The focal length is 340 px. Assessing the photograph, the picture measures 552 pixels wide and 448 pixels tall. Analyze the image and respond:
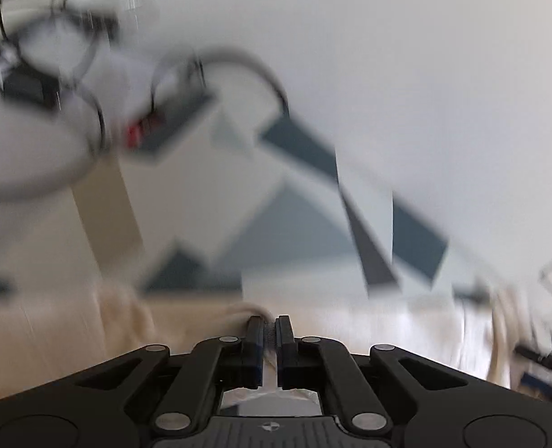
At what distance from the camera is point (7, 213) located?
174mm

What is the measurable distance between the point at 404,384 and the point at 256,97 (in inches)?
14.98

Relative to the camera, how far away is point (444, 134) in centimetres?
36.3

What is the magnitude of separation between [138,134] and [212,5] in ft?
0.658

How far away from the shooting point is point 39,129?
0.231 m

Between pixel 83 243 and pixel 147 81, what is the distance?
229 millimetres

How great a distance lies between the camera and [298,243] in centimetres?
29.7

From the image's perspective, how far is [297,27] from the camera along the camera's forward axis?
1.126ft

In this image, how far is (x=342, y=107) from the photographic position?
0.387 m

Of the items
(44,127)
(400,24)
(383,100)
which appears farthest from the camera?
(383,100)

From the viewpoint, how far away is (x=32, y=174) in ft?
0.665

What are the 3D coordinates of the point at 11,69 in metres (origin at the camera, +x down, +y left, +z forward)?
(-0.153, 0.247, 0.220)

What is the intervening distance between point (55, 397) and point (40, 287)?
5.57 inches

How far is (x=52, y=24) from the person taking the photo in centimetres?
31.9

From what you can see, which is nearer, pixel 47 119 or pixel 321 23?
pixel 47 119

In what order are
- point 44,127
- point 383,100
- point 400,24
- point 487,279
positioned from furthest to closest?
point 487,279
point 383,100
point 400,24
point 44,127

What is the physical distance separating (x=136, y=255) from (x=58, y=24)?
373mm

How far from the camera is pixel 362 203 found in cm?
38.6

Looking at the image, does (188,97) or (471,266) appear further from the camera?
(471,266)

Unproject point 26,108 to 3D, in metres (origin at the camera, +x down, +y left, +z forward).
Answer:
(-0.112, 0.228, 0.235)

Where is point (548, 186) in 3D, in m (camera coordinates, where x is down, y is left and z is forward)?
(-0.058, -0.365, 0.342)

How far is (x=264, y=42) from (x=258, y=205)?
0.690ft

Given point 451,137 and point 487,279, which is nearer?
point 451,137
